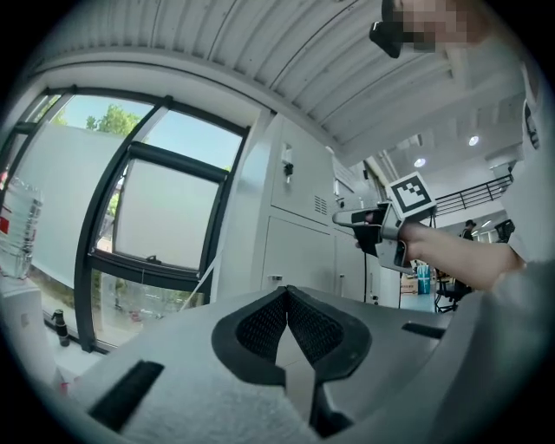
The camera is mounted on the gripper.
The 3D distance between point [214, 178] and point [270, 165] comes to 0.801 meters.
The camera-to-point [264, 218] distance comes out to 0.328 meters.
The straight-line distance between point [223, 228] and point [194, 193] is 0.407 meters.
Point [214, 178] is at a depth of 0.970 meters.
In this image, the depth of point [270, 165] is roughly 0.379 meters.
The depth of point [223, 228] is 0.838 meters.
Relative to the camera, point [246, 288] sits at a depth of 0.274 meters.
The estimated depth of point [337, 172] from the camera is 0.626 meters.
